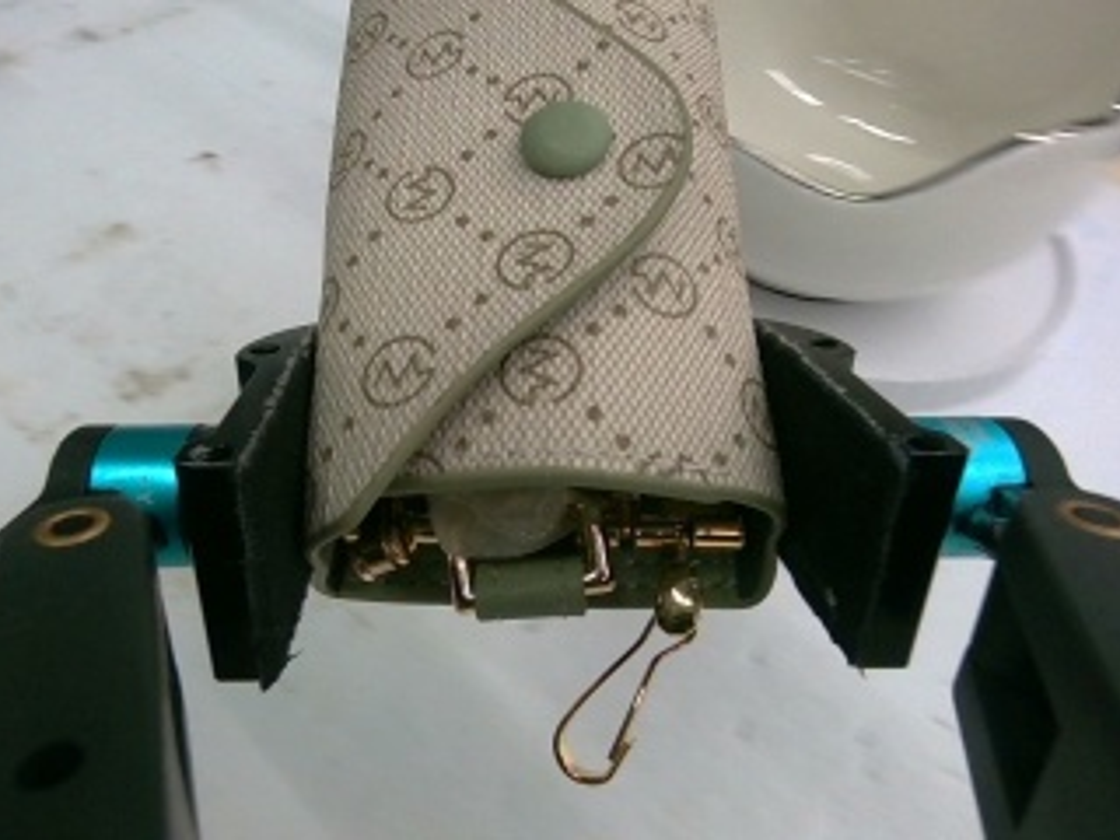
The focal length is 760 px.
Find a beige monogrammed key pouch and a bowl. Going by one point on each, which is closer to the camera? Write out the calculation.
Beige monogrammed key pouch: at (540, 390), depth ~ 8.6 cm
Bowl: at (936, 113), depth ~ 24.0 cm
Compare the depths: 8.6 < 24.0
Closer: beige monogrammed key pouch
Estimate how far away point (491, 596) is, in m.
0.09
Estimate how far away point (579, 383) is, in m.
0.09
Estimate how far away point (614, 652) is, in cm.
18.4
